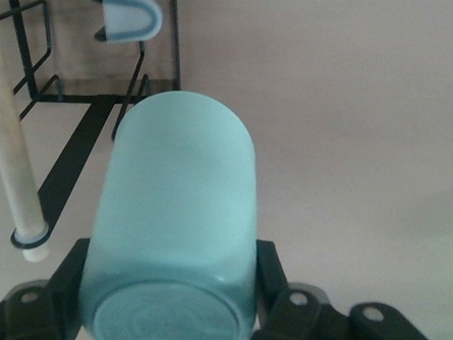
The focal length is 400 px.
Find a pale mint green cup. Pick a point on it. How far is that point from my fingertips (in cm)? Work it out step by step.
Where the fingertips would meet: pixel (178, 259), depth ≈ 16.4 cm
Pale mint green cup: pixel (168, 289), depth ≈ 11.9 cm
Forward = object depth - fingertip depth = 11.9 - 16.4 = -4.5 cm
Right of the fingertips ≈ 0.0 cm
Down from the fingertips ≈ -0.7 cm
Distance = √(forward² + right² + down²) = √((-4.5)² + 0.0² + (-0.7)²) = 4.6 cm
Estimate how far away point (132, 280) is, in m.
0.119
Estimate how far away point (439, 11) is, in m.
0.314
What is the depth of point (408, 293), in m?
0.476
